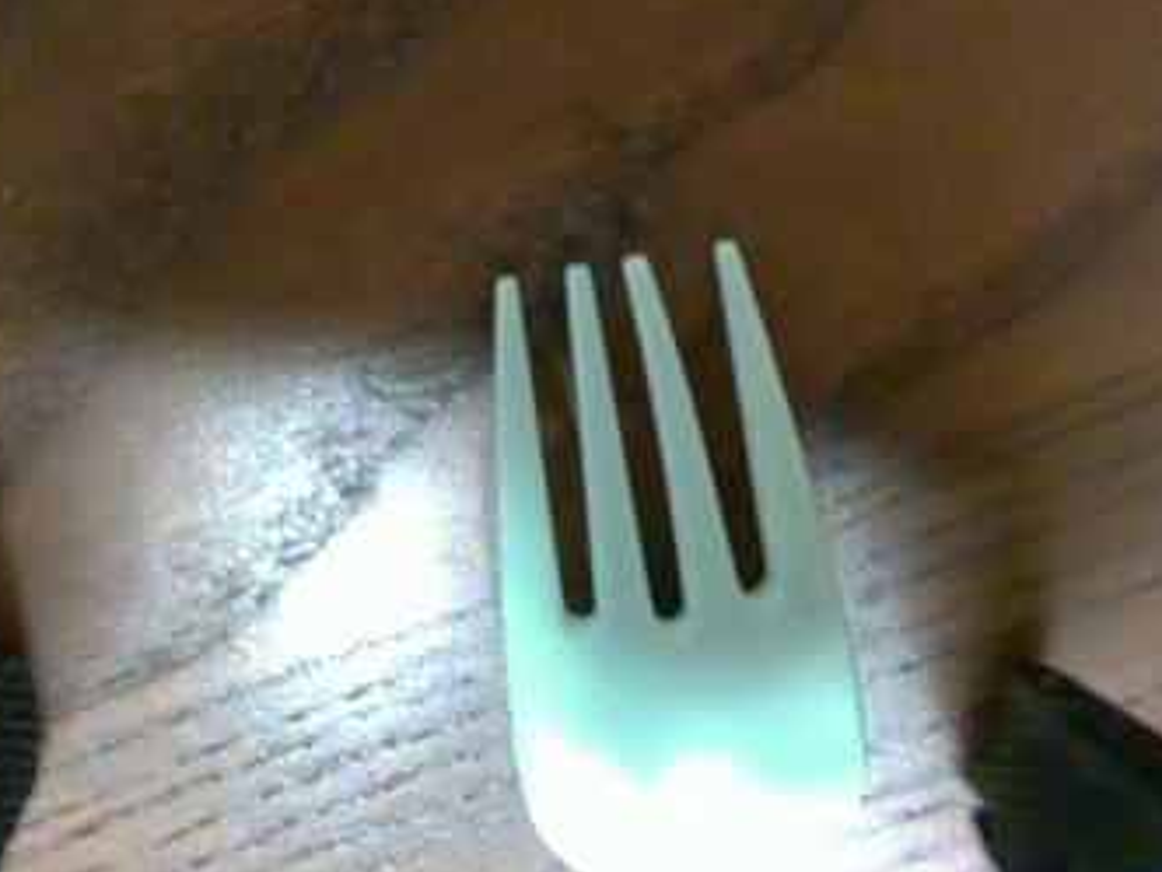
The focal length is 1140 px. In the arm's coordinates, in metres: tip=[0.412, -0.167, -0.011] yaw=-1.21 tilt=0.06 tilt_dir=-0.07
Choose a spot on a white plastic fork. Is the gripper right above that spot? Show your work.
White plastic fork: pixel (691, 719)
Going straight down, the gripper lands at: (494, 727)
Offset right in the image ~ 0.013 m
Offset up in the image ~ 0.012 m
Image right, in the arm's axes = (cos(yaw), sin(yaw)) = (cos(-1.21), sin(-1.21)) = (0.353, -0.936)
Image up, in the arm's axes = (-sin(yaw), cos(yaw)) = (0.936, 0.353)
Move = offset right * image right + offset up * image up = 0.013 * (0.353, -0.936) + 0.012 * (0.936, 0.353) = (0.016, -0.008) m
Goal = tip + move = (0.412, -0.167) + (0.016, -0.008) = (0.428, -0.175) m
Distance to move = sqrt(0.016**2 + (-0.008)**2) = 0.018 m
Lined up (within 0.02 m)? 0.018 < 0.02, so yes
